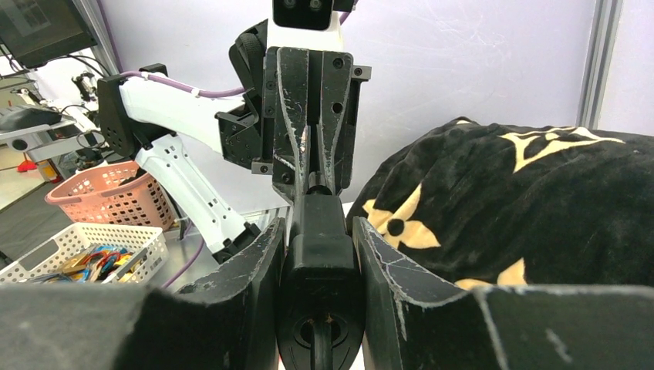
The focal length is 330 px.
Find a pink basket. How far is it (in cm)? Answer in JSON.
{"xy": [99, 202], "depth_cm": 82.3}
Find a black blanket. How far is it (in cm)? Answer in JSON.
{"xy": [511, 204], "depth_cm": 44.1}
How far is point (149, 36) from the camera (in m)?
0.689
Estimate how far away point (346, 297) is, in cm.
10.4
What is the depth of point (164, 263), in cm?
77.2
